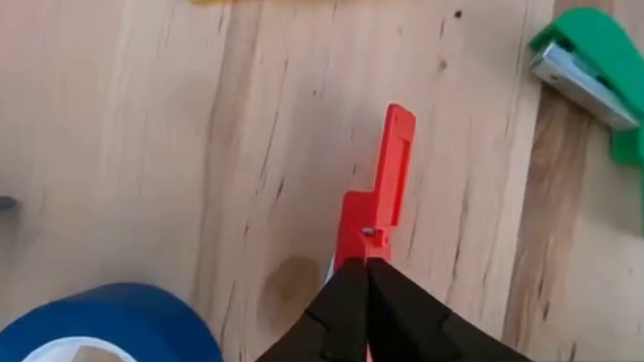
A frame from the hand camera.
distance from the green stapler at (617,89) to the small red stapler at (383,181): 6.8 cm.
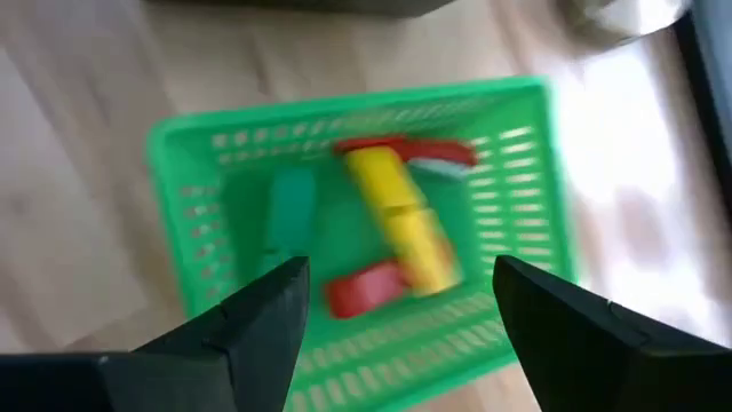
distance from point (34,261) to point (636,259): 35.5 cm.
